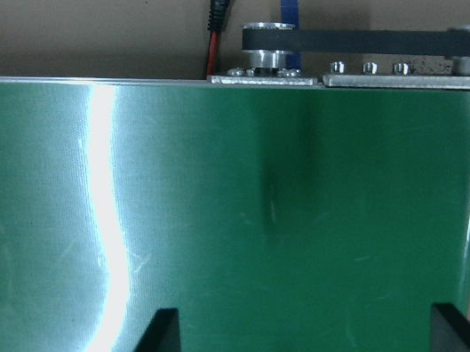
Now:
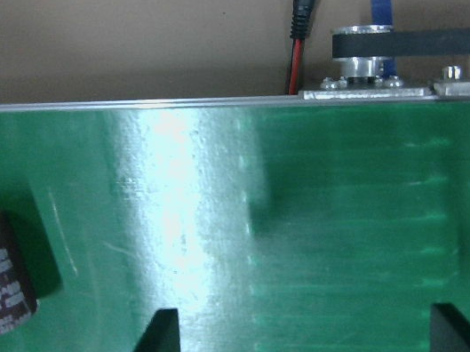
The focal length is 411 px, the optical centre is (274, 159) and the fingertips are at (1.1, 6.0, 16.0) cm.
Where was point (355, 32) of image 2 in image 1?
[261, 28]
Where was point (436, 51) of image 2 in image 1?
[329, 48]
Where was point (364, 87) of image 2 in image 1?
[266, 76]
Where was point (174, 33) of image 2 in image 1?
[98, 18]
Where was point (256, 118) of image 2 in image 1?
[168, 98]
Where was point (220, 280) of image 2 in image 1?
[141, 263]
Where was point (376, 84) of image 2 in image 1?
[278, 75]
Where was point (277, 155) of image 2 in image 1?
[187, 132]
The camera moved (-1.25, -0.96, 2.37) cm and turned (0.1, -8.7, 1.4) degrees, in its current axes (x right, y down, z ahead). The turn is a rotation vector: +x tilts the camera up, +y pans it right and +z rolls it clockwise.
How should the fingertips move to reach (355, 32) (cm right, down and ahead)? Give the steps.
In image 1: (261, 28)
Lens distortion: small
With the camera's turn undone = (261, 28) rotated by (-0.1, 8.7, -1.4) degrees = (320, 28)
Disparity in x = 320 - 355 = -35 px
Pixels from centre = 320 - 274 = 46 px
Depth = (focal length × move right - pixels from centre × move ahead) / disparity = (411 × (-1.25) - 46 × 2.37) / (-35) = (-513.75 - 109.02) / (-35) = -622.77 / (-35) = 17.8 cm
Right of the camera = (x - centre x) × depth / focal length = (355 - 274) × 17.8 / 411 = 3.5 cm
Down from the camera = (y - centre y) × depth / focal length = (32 - 159) × 17.8 / 411 = -5.5 cm
From the fingertips = (right, down, depth) - fingertips = (3.5, -5.5, 17.8) - (1.1, 6.0, 16.0) = (2.4, -11.5, 1.8) cm
Between the fingers? no
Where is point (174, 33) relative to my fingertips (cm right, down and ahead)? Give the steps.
In image 1: (98, 18)
Lens distortion: small, but the point shifts too little to triangulate reliably
Depth by eye ≈ 23.0 cm
Right of the camera = (x - centre x) × depth / focal length = (174 - 274) × 23.0 / 411 = -5.6 cm
Down from the camera = (y - centre y) × depth / focal length = (33 - 159) × 23.0 / 411 = -7.1 cm
From the fingertips = (right, down, depth) - fingertips = (-5.6, -7.1, 23.0) - (1.1, 6.0, 16.0) = (-6.7, -13.1, 7.0) cm
Between the fingers? no
